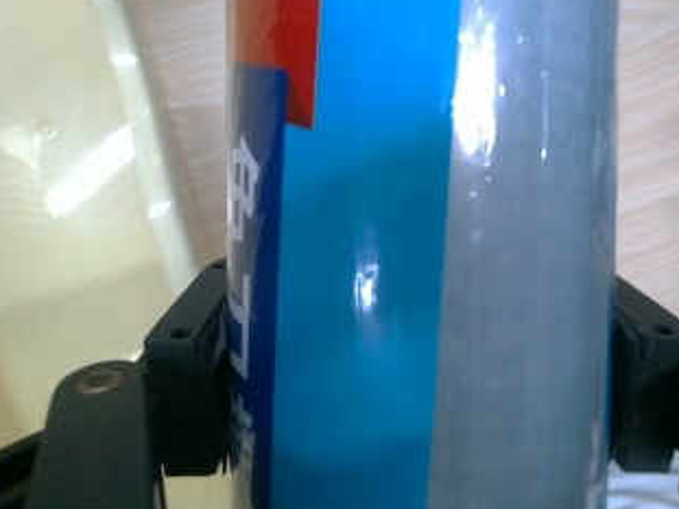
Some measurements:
[request] Okay, how far behind the surface at (265,119) does the surface at (9,435) sit?
[reply] 22.0 centimetres
[request] I want to know how far the surface at (335,400) is from the camera.
[reply] 6.1 centimetres
[request] Give an estimate of the distance between the surface at (223,424) and the surface at (9,435).
[reply] 28.2 centimetres
[request] What's the camera's distance to the surface at (247,483)?
[reply] 6.9 centimetres
